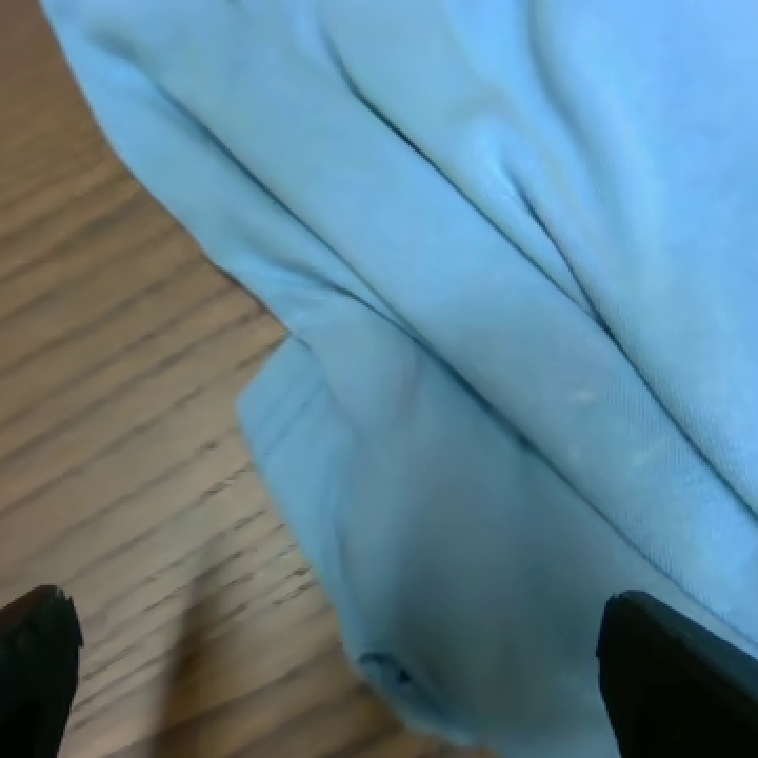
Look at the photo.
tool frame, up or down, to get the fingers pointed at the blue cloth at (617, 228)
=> up
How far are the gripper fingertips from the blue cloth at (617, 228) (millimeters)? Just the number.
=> 111
